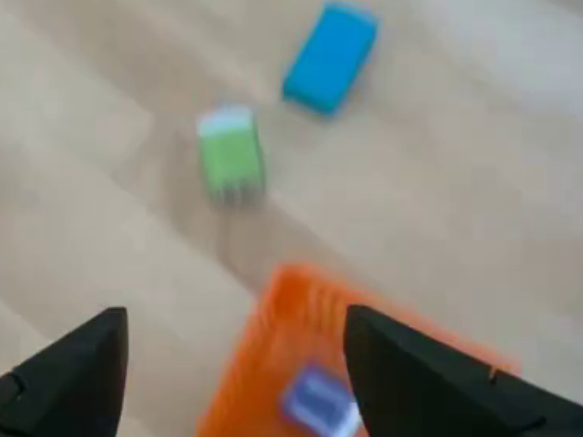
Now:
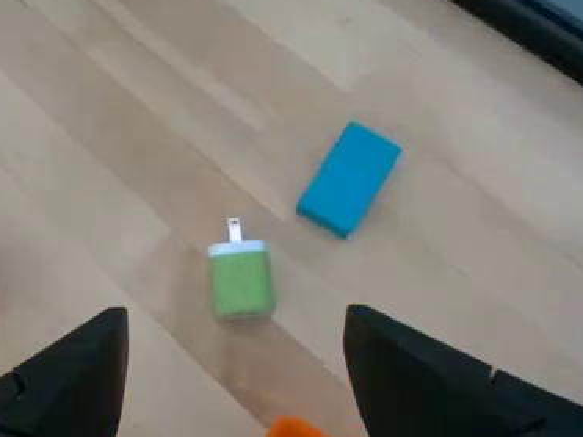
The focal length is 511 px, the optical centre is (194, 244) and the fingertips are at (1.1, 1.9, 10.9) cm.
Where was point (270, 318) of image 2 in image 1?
[262, 198]
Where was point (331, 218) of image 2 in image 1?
[316, 98]
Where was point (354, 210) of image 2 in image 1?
[338, 88]
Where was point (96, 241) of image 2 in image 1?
[83, 138]
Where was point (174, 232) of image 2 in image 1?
[161, 122]
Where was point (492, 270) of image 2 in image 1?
[475, 137]
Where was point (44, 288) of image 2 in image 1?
[34, 188]
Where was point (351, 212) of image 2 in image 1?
[335, 90]
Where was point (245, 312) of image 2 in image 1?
[237, 195]
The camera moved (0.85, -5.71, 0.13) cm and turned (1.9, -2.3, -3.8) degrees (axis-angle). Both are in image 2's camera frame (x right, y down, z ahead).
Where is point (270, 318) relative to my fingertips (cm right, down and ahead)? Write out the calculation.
Same point in image 1: (262, 198)
Lens distortion: small
With the camera's turn undone = (262, 198) rotated by (-1.9, 2.3, 3.8) degrees = (285, 220)
Disparity in y = 220 − 318 = -98 px
Pixels from centre = 220 − 244 = -24 px
Depth = (focal length × move down − pixels from centre × move ahead) ÷ disparity = (511 × (-5.71) − (-24) × 0.13) ÷ (-98) = (-2917.81 − (-3.12)) ÷ (-98) = -2914.69 ÷ (-98) = 29.7 cm
Right of the camera = (x − centre x) × depth ÷ focal length = (270 − 194) × 29.7 ÷ 511 = 4.4 cm
Down from the camera = (y − centre y) × depth ÷ focal length = (318 − 244) × 29.7 ÷ 511 = 4.3 cm
From the fingertips = (right, down, depth) − fingertips = (4.4, 4.3, 29.7) − (1.1, 1.9, 10.9) = (3.3, 2.4, 18.8) cm
Is that point where the fingertips would close? no
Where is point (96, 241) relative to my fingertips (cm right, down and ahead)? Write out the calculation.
Same point in image 1: (83, 138)
Lens distortion: small
With the camera's turn undone = (83, 138) rotated by (-1.9, 2.3, 3.8) degrees = (112, 150)
Disparity in y = 150 − 241 = -91 px
Pixels from centre = 150 − 244 = -94 px
Depth = (focal length × move down − pixels from centre × move ahead) ÷ disparity = (511 × (-5.71) − (-94) × 0.13) ÷ (-91) = (-2917.81 − (-12.22)) ÷ (-91) = -2905.59 ÷ (-91) = 31.9 cm
Right of the camera = (x − centre x) × depth ÷ focal length = (96 − 194) × 31.9 ÷ 511 = -6.1 cm
Down from the camera = (y − centre y) × depth ÷ focal length = (241 − 244) × 31.9 ÷ 511 = -0.2 cm
From the fingertips = (right, down, depth) − fingertips = (-6.1, -0.2, 31.9) − (1.1, 1.9, 10.9) = (-7.2, -2.1, 21.0) cm
Is that point where the fingertips would close? no
